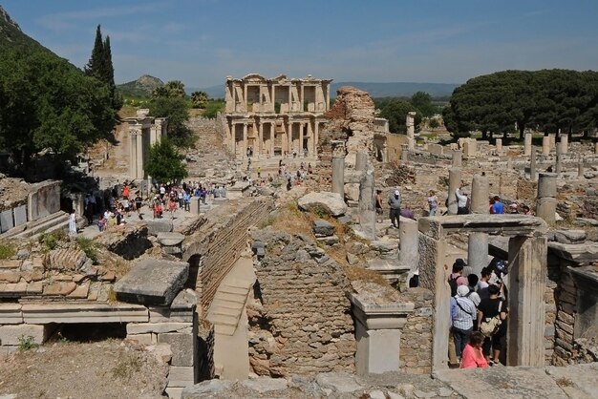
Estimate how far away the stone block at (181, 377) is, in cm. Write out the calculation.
Edges: (167, 377), (194, 377)
Actual size ≈ 28.9 cm
Size in pixels = 194 - 167 = 27 px
Focal length ≈ 580 px
Depth = focal length × actual size / size in pixels = 580 × 28.9 / 27 = 620.8 cm
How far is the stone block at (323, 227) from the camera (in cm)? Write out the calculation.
Edges: (312, 227), (335, 227)
Actual size ≈ 36.2 cm
Size in pixels = 335 - 312 = 23 px
Depth = focal length × actual size / size in pixels = 580 × 36.2 / 23 = 912.9 cm
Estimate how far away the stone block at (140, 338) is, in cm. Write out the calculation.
Edges: (126, 338), (154, 336)
Actual size ≈ 30.5 cm
Size in pixels = √((154 - 126)² + (338 - 336)²) = 28 px
Depth = focal length × actual size / size in pixels = 580 × 30.5 / 28 = 631.8 cm
